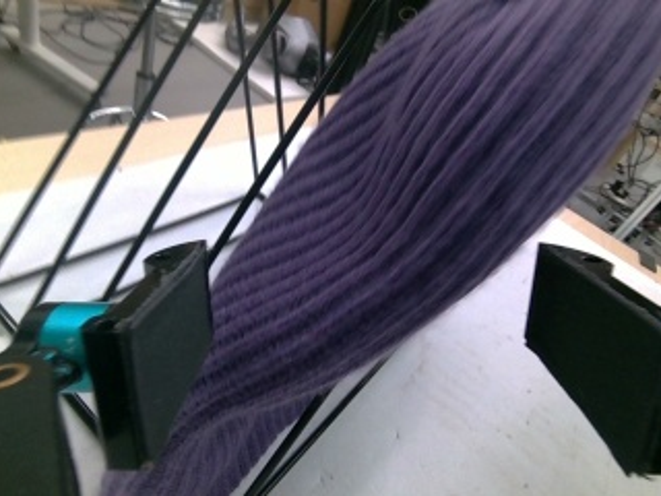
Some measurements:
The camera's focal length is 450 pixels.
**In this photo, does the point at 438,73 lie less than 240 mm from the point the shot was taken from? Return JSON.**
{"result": true}

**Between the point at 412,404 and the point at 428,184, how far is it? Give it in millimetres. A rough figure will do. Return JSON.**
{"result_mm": 190}

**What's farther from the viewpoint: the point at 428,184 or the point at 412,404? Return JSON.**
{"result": "point at 412,404"}

